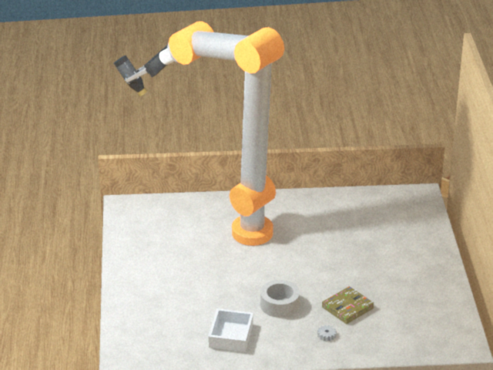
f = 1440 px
Q1. Please report the distance between the lens and point (76, 308). In m, please. Round it.
A1. 5.1 m

Q2. I want to know how far the box at (347, 304) is from the camera. In m, please. Round it.
A2. 4.1 m

Q3. Distance of the bottle at (129, 72) from the lens? In m, please. Round it.
A3. 4.4 m

Q4. Given point (250, 68) and point (177, 18), return the one farther from the camera.
A4. point (177, 18)

Q5. How far is the bottle at (129, 72) located from the tray at (230, 330)? In m, please. Round it.
A5. 0.9 m

Q6. How far into the scene is point (331, 304), counting from the camera? In m, please. Round it.
A6. 4.1 m

Q7. distance from camera to the tray at (230, 330)? In m, please. Round it.
A7. 4.0 m

Q8. Could you estimate how far point (458, 203) is from the camera? In m, please. Round it.
A8. 4.5 m

